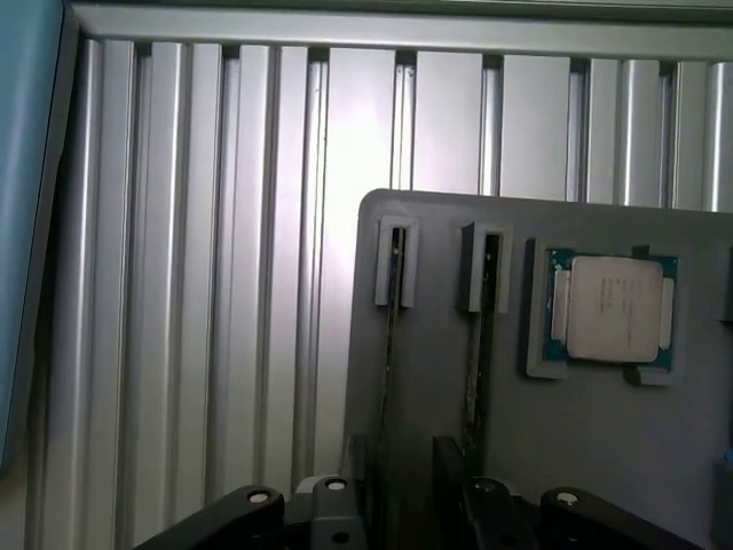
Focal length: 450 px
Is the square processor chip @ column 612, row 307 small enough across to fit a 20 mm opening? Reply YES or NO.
NO
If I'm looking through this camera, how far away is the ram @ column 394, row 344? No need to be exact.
193 mm
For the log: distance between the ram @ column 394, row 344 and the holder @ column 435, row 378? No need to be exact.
23 mm
